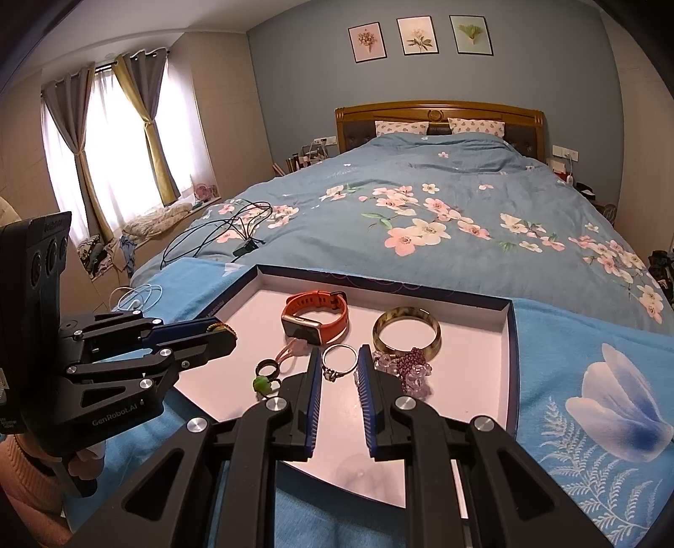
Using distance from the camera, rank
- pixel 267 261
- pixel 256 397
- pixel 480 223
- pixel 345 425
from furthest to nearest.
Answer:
1. pixel 480 223
2. pixel 267 261
3. pixel 256 397
4. pixel 345 425

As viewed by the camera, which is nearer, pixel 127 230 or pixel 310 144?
pixel 127 230

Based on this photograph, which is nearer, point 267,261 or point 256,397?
point 256,397

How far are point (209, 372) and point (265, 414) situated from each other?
189 mm

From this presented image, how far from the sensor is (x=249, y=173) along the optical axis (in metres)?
2.424

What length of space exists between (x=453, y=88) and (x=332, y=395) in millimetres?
2274

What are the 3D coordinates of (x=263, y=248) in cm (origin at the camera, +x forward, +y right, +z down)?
(58.9, -17.6, -10.3)

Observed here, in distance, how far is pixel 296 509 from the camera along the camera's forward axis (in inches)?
4.71

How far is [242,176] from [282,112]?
0.827 m

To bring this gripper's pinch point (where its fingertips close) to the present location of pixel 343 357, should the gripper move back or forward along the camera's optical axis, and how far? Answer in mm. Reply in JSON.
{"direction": "forward", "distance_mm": 90}

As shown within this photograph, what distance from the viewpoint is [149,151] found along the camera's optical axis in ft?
5.462

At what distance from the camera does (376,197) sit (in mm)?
652

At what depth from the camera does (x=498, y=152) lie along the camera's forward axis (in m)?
1.224

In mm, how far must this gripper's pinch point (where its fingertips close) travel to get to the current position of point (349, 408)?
71

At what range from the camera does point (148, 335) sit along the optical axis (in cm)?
13.5

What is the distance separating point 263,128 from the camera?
2.387m

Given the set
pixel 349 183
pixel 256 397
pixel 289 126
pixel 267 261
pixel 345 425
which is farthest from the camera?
pixel 289 126

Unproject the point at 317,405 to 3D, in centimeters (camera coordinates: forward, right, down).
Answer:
(8.8, -0.8, 4.1)

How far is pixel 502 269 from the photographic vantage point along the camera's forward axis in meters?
0.385

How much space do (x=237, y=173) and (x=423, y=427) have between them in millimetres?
2761

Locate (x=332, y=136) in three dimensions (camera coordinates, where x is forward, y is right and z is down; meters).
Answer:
(2.175, -0.052, -1.499)

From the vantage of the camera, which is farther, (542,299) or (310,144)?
(310,144)

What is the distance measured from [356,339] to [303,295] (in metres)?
0.077

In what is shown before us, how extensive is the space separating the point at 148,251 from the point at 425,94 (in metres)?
2.581

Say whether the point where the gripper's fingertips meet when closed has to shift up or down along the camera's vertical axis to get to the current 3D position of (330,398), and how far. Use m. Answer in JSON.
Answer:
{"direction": "down", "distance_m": 0.046}

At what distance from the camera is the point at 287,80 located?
76.64 inches

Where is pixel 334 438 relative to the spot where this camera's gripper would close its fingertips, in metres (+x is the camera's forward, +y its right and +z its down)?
(0.032, -0.004, 0.066)
